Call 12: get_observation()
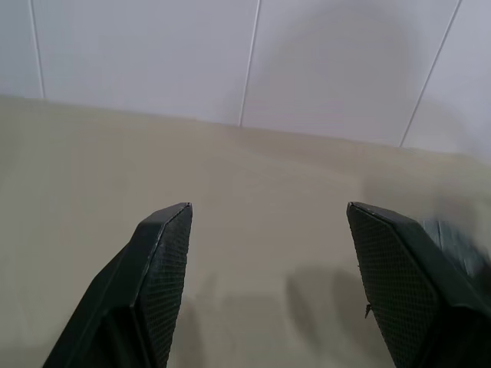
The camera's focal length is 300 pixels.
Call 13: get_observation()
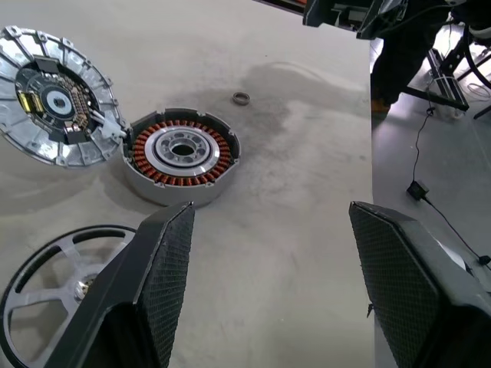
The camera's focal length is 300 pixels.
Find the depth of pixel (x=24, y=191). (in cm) 21.3cm
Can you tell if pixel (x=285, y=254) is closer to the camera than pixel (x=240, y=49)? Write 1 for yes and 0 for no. 1
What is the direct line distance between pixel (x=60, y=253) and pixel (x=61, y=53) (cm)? 13.3cm
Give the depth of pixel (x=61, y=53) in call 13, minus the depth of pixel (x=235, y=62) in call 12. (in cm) -30.9cm
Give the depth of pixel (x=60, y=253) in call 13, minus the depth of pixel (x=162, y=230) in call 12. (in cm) 11.1cm
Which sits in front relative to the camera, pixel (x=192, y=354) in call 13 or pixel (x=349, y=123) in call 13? pixel (x=192, y=354) in call 13
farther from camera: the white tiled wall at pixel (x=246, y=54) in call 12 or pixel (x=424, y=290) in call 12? the white tiled wall at pixel (x=246, y=54) in call 12
